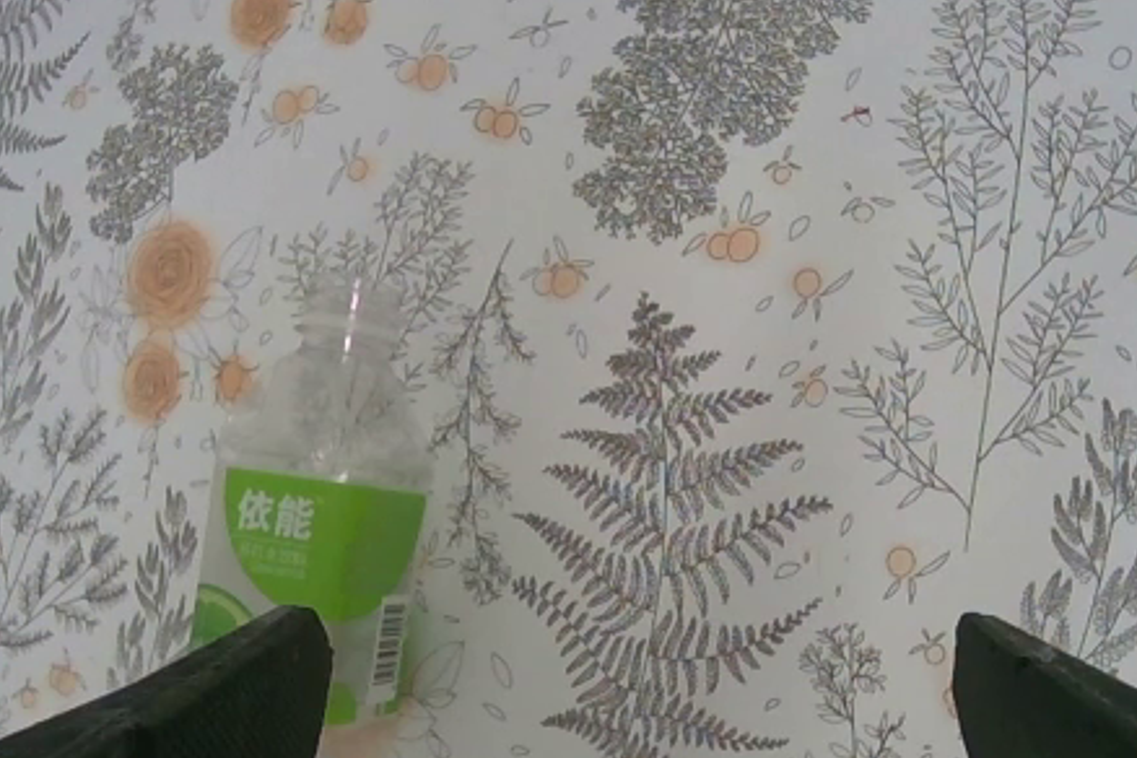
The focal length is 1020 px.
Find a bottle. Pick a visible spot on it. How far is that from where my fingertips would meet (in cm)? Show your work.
Where the fingertips would meet: at (634, 631), depth ≈ 14.9 cm
Bottle: at (338, 551), depth ≈ 29.7 cm
Ahead = object depth − fingertip depth = 29.7 − 14.9 = 14.8 cm
Right of the fingertips ≈ -8.5 cm
Down from the fingertips ≈ -0.5 cm
Distance = √(ahead² + right² + down²) = √(14.8² + (-8.5)² + (-0.5)²) = 17.1 cm
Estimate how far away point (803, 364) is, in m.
0.310
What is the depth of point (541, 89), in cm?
34.4
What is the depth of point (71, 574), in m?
0.394
